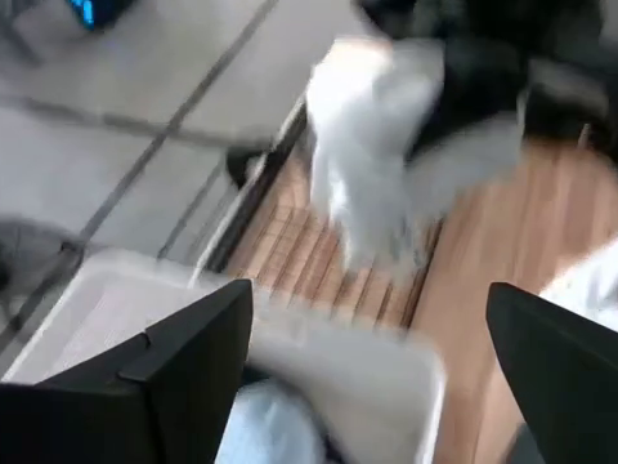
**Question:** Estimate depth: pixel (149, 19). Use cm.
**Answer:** 313.6 cm

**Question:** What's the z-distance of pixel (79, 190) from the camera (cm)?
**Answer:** 221.5 cm

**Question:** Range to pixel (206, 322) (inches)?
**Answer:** 3.1 in

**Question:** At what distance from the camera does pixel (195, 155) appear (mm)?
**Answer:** 2153 mm

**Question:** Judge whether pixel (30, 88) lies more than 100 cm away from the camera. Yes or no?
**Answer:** Yes

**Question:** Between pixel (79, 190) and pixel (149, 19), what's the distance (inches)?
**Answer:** 64.2 in

